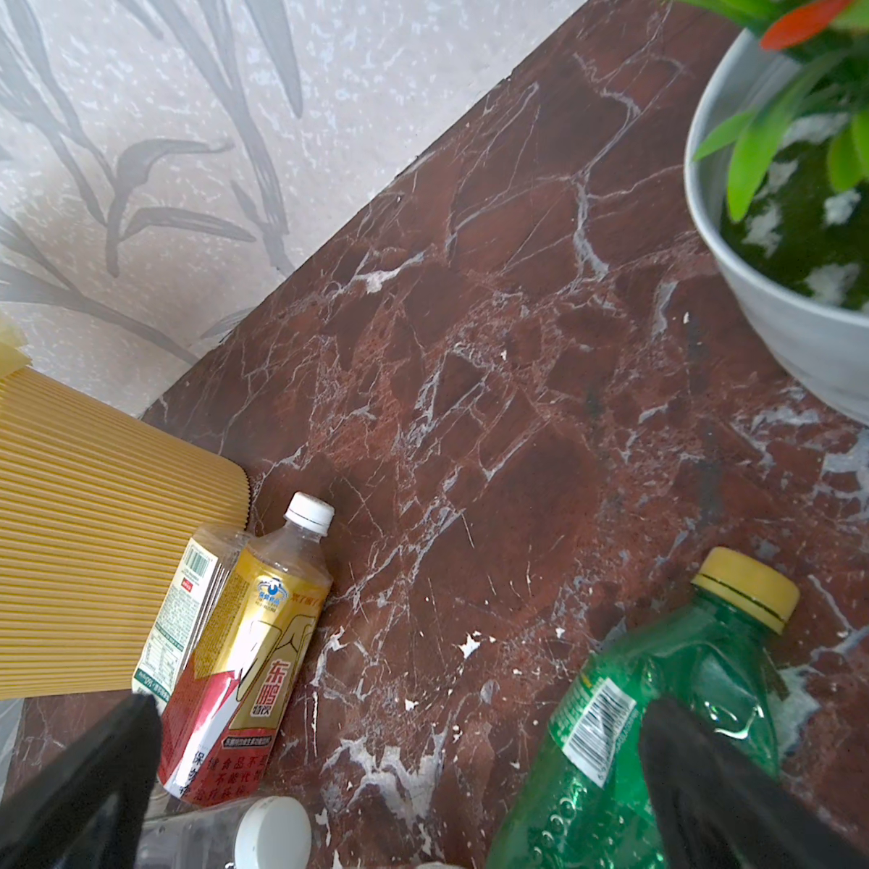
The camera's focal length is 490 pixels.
The distance separating the cap @ (741, 581) from the fingertips is 15.1cm.
